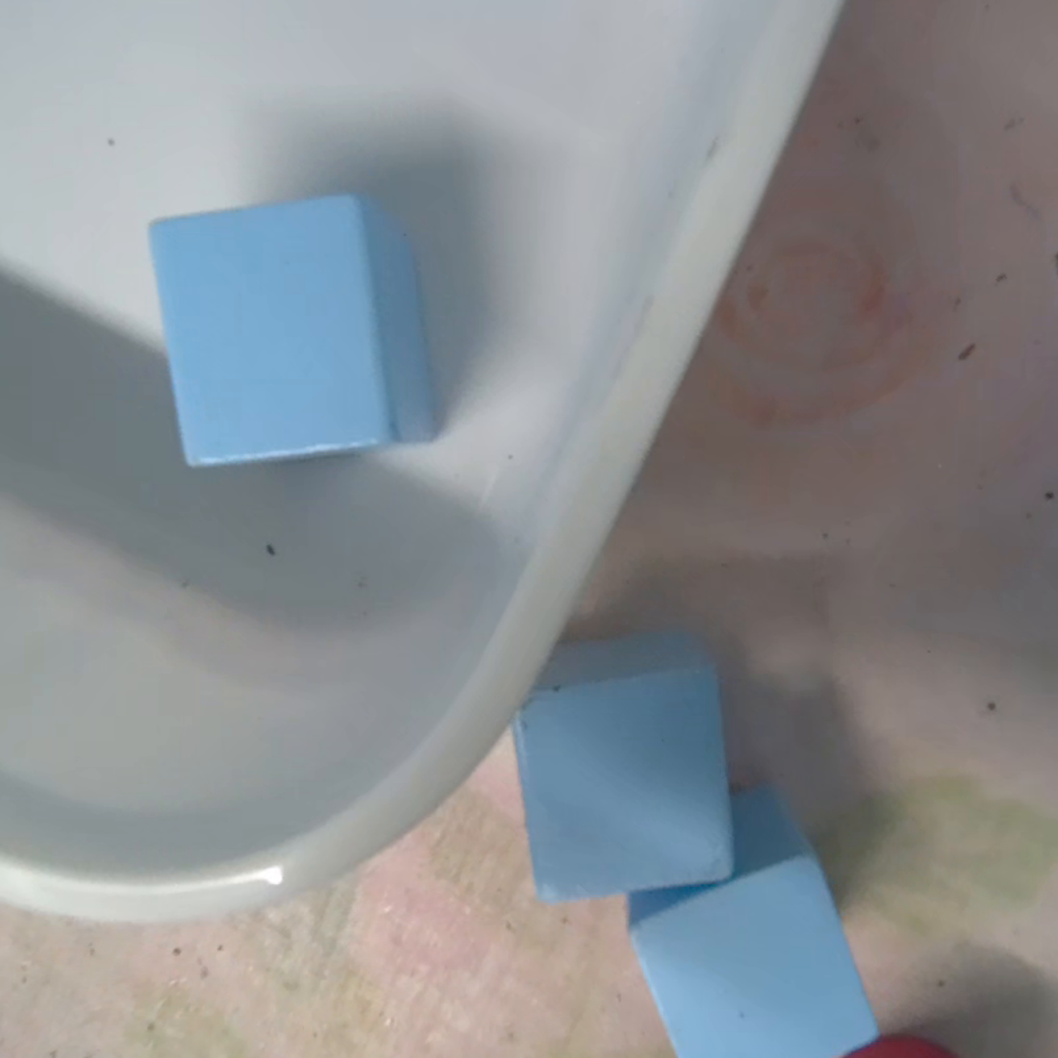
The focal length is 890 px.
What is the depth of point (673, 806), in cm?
12.6
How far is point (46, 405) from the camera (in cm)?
15.2
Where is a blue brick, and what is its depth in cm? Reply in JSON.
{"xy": [742, 949], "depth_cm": 12.9}
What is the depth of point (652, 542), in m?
0.151
